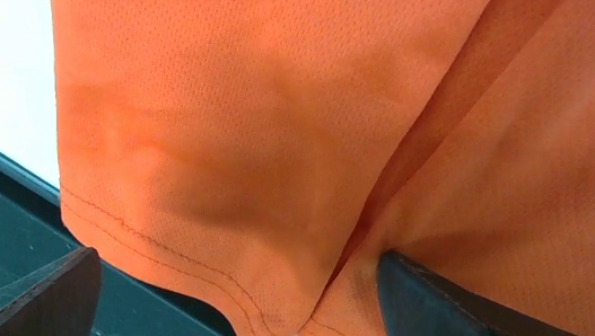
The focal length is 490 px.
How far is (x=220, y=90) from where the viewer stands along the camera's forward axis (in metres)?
0.129

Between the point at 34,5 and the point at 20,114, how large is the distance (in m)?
0.050

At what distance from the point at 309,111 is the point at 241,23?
1.07 inches

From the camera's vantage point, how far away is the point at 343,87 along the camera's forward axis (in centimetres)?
11.8

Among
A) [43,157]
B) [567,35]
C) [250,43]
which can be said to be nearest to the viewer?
[567,35]

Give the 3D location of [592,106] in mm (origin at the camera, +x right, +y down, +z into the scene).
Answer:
(59, -12, 105)

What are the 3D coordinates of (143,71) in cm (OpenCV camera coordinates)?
(-4.3, -2.7, 13.4)

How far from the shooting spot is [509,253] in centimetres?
12.7

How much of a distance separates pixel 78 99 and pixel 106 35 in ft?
0.085

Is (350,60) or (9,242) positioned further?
(9,242)

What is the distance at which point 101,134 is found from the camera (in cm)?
15.1

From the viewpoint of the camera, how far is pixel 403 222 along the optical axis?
134 mm

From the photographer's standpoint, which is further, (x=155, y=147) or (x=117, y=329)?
(x=117, y=329)

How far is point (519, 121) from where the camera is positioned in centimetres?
11.3

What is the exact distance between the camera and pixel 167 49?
12.8 centimetres

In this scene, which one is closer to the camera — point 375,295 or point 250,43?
point 250,43

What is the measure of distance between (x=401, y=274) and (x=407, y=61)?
0.053m

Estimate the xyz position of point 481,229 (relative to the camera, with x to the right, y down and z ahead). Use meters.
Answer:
(0.046, 0.016, 0.128)

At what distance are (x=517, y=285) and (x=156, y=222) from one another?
106mm

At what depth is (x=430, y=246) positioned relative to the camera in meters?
0.135

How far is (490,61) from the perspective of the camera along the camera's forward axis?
0.111 meters

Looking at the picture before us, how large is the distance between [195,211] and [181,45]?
0.166ft

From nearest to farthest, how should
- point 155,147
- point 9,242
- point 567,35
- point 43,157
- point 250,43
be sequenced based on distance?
1. point 567,35
2. point 250,43
3. point 155,147
4. point 43,157
5. point 9,242
